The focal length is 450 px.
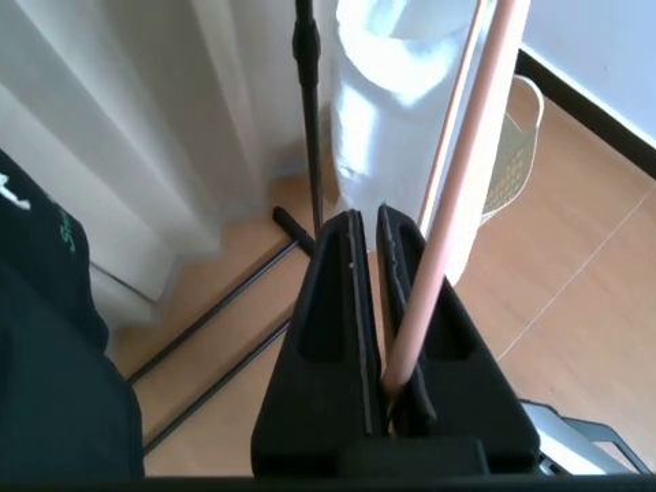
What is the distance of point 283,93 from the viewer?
39.04 inches

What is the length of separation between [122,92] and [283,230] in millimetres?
698

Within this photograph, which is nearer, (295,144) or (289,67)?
(289,67)

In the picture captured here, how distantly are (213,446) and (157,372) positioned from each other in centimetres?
24.4

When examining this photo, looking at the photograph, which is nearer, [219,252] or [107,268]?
[107,268]

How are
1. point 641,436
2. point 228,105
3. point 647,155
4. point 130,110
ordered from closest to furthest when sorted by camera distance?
point 130,110 → point 228,105 → point 641,436 → point 647,155

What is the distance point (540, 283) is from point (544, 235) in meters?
0.156

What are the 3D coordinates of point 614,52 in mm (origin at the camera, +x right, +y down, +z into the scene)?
(825, -558, 1252)

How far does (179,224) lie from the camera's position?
1.040m

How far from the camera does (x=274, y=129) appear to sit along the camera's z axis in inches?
42.02

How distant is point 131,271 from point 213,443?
1.549 ft

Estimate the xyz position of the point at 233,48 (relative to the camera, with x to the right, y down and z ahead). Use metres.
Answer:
(-0.164, -0.342, 0.765)

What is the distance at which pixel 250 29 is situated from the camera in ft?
2.517

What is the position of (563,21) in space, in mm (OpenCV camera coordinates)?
(705, -673, 1303)

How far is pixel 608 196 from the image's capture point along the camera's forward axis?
136.2 centimetres

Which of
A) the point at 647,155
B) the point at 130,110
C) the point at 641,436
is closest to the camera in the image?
the point at 130,110

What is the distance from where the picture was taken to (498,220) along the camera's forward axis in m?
1.334

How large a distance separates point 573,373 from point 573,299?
207 millimetres

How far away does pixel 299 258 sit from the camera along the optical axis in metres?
1.277

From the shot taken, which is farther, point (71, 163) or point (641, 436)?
point (641, 436)

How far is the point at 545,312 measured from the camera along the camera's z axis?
1.225 metres

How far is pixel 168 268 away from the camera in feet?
3.920

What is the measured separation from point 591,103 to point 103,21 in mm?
1417
